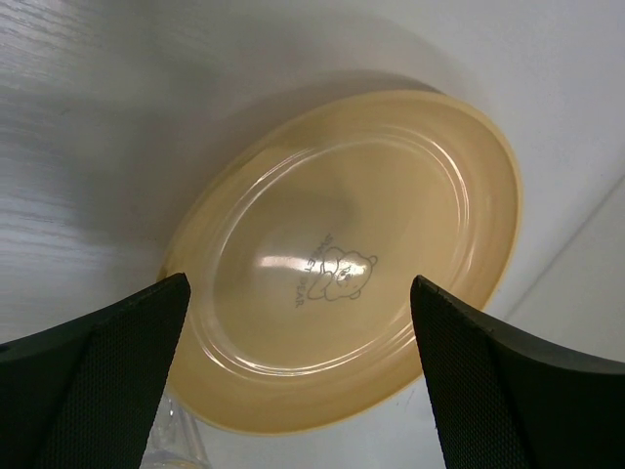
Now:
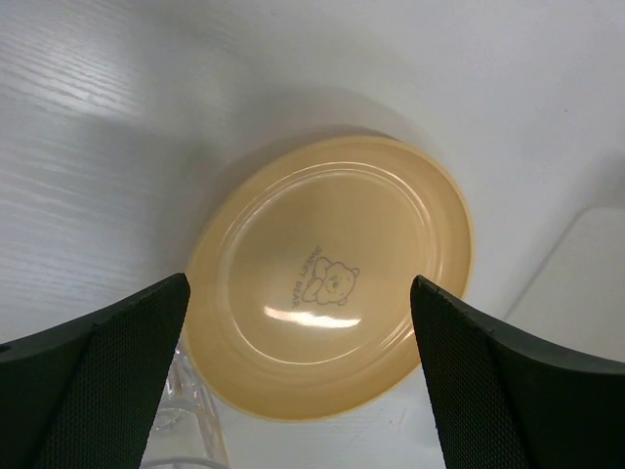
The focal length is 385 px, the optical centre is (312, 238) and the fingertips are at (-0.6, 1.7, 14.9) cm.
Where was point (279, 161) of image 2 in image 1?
[276, 129]
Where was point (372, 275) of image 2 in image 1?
[392, 262]
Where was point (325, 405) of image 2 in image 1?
[333, 409]
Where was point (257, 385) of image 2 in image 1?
[252, 396]
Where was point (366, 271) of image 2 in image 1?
[386, 257]
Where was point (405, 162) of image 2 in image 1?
[441, 119]
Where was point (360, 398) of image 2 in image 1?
[373, 396]
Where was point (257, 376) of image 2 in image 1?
[251, 386]
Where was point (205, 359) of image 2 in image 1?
[187, 379]
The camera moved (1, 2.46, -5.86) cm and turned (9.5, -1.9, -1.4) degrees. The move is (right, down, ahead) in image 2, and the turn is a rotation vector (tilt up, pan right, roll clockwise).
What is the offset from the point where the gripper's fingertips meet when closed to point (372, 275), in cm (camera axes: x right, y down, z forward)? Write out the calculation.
Match in image 1: (392, 262)
Lens distortion: small
Corrected for the turn = (392, 262) rotated by (-9.5, 1.9, 1.4) degrees = (406, 330)
Parallax in y = 330 - 275 = 55 px
Pixels from centre = 330 - 238 = 92 px
Depth = (focal length * move down - pixels from centre * move ahead) / parallax = (385 * 2.46 - 92 * (-5.86)) / 55 = (947.1 - (-539.12)) / 55 = 1486.22 / 55 = 27.0 cm
Right of the camera = (x - centre x) * depth / focal length = (372 - 312) * 27.0 / 385 = 4.2 cm
Down from the camera = (y - centre y) * depth / focal length = (275 - 238) * 27.0 / 385 = 2.6 cm
Offset = (right, down, depth) - fingertips = (4.2, 2.6, 27.0) - (-0.6, 1.7, 14.9) = (4.8, 0.9, 12.1) cm
Would closing now pinch that exact spot? no
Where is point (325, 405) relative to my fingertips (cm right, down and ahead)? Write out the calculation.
Match in image 1: (333, 409)
Lens distortion: small
Corrected for the turn = (333, 409) rotated by (-9.5, 1.9, 1.4) degrees = (343, 494)
Parallax in y = 494 - 405 = 89 px
Pixels from centre = 494 - 238 = 256 px
Depth = (focal length * move down - pixels from centre * move ahead) / parallax = (385 * 2.46 - 256 * (-5.86)) / 89 = (947.1 - (-1500.16)) / 89 = 2447.26 / 89 = 27.5 cm
Right of the camera ~ 0.9 cm
Down from the camera ~ 12.1 cm
Offset = (right, down, depth) - fingertips = (0.9, 12.1, 27.5) - (-0.6, 1.7, 14.9) = (1.5, 10.4, 12.6) cm
Would closing now pinch that exact spot? no
